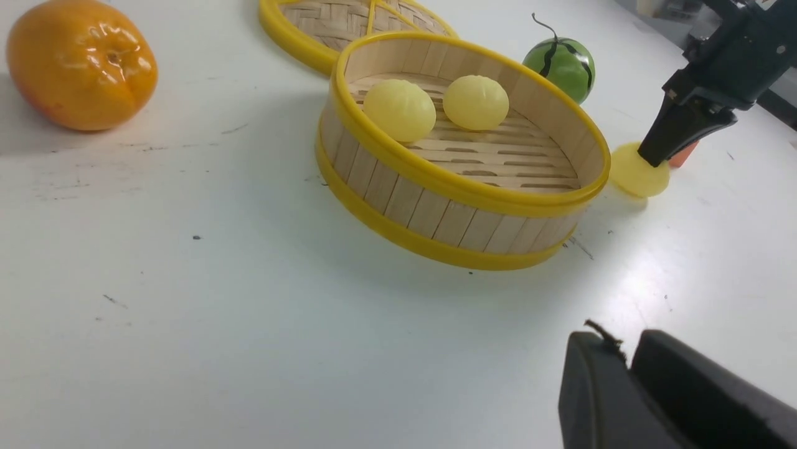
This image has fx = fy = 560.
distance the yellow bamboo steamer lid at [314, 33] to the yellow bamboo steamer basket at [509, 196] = 28.9 cm
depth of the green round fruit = 53.5 cm
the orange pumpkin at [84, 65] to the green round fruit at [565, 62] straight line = 40.3 cm
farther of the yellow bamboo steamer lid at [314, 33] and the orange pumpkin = The yellow bamboo steamer lid
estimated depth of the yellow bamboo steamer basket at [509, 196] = 34.8 cm
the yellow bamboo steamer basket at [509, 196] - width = 19.4 cm
